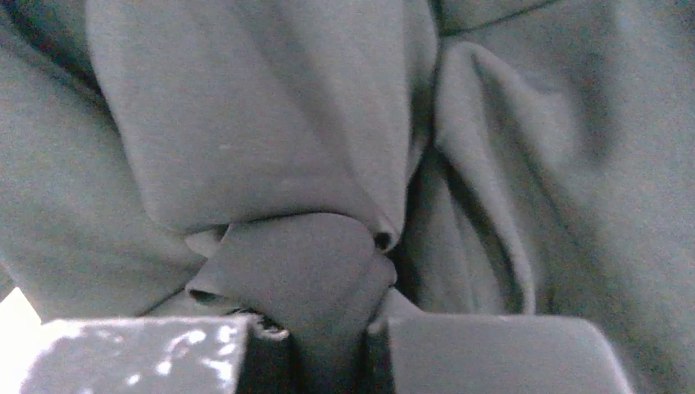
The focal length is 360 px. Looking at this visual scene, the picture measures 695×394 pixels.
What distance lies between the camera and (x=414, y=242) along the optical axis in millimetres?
139

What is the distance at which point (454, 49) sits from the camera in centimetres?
13.4

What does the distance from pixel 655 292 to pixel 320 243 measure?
11.7 cm

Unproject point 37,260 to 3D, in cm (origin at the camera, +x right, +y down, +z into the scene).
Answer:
(-9.6, 1.9, 10.8)

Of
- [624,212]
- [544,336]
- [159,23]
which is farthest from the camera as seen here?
[624,212]

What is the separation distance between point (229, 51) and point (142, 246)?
6.8 centimetres

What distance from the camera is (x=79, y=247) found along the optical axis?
0.358 ft

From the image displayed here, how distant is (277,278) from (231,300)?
0.011 meters

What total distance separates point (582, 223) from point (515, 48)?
0.238ft

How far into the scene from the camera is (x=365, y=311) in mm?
78

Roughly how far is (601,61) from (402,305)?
12.1cm

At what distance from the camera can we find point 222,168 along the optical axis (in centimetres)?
8.6

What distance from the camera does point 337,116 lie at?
0.091 metres

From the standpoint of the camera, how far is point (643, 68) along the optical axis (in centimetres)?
12.5

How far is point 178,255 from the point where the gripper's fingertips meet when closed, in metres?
0.062

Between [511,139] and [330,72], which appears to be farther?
[511,139]

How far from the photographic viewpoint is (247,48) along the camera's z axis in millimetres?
83

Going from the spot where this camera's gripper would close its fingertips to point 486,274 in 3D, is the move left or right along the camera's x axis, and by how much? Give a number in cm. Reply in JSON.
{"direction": "right", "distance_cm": 5.7}

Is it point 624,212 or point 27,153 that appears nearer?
point 27,153

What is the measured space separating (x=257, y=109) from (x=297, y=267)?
0.039 metres

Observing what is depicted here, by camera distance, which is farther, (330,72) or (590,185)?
(590,185)

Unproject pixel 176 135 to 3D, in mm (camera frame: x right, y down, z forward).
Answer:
(-41, -15, 83)

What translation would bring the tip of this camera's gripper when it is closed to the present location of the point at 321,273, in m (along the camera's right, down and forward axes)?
(-0.002, -0.004, -0.070)

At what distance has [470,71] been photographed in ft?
0.445

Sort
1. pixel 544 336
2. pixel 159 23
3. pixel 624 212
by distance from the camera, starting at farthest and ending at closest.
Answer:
pixel 624 212 → pixel 159 23 → pixel 544 336

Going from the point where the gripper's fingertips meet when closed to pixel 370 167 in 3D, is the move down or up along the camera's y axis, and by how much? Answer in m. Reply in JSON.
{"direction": "up", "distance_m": 0.029}

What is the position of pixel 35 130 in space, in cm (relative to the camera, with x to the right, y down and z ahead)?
(-8.3, -1.8, 9.3)
